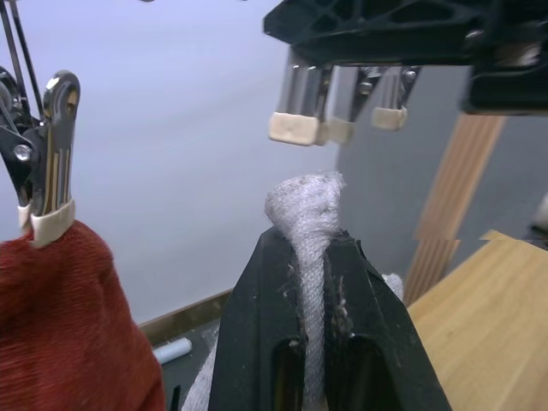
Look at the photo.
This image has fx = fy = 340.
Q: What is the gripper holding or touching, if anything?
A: The black gripper appears to be pinching a whitish knitted piece of fabric.
Q: Does the gap between the lens and the point seen at (307, 201) exceed 2 inches?
A: Yes
Q: Can you tell how far the point at (466, 317) is from the camera in inches?
A: 13.2 inches
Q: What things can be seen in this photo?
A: Metal clips with pale tips, a red cloth, a whitish knitted fabric, a black gripper, a light wooden surface and a white cylindrical object are in view.
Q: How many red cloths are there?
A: One
